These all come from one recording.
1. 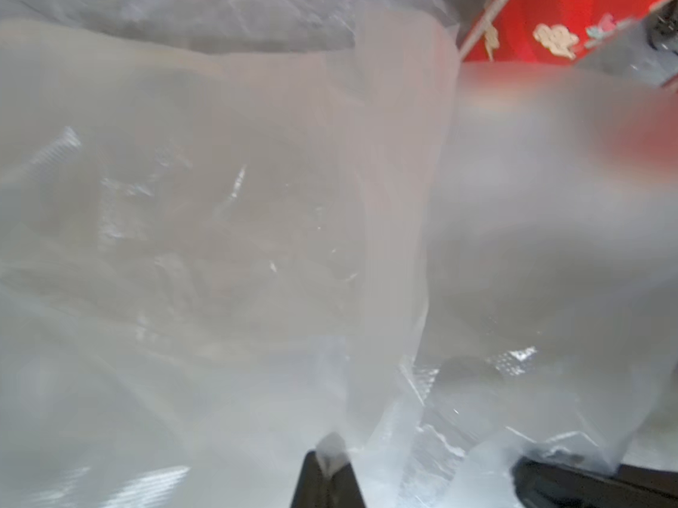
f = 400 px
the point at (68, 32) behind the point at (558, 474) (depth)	10.8 centimeters
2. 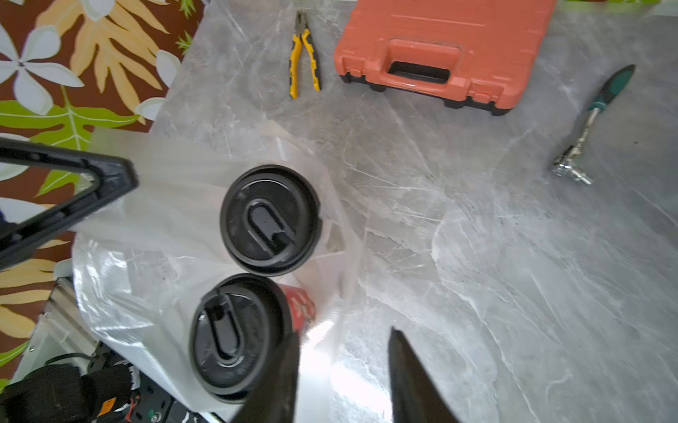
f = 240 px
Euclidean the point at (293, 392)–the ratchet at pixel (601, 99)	43.5 centimeters
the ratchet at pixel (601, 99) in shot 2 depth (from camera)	28.8 centimeters
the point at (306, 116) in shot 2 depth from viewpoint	42.7 centimeters
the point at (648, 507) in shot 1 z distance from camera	11.7 centimeters
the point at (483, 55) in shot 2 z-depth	30.0 centimeters
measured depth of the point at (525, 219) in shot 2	30.2 centimeters
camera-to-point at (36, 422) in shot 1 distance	20.0 centimeters
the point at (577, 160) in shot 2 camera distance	28.0 centimeters
